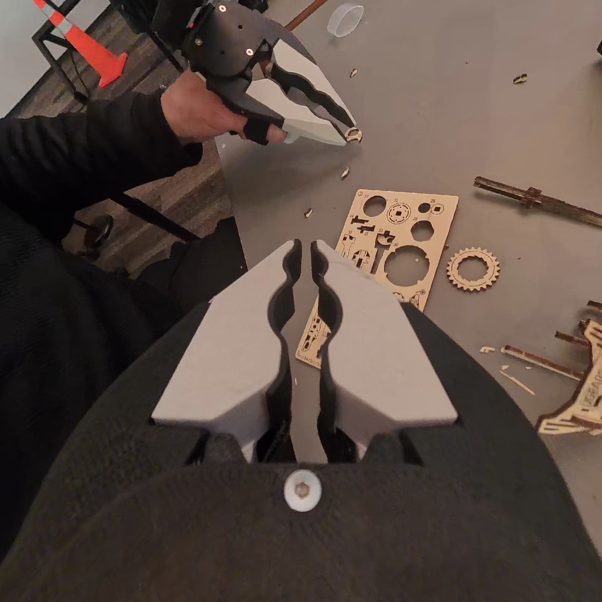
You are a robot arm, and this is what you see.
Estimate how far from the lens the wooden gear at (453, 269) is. Roughly 23.2cm.
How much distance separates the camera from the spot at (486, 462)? Roughly 5.9cm.
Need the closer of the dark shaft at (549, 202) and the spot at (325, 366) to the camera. The spot at (325, 366).
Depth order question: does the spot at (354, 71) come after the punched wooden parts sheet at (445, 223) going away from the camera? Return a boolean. True
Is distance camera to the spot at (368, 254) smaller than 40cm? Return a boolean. True
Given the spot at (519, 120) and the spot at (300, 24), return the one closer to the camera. The spot at (519, 120).
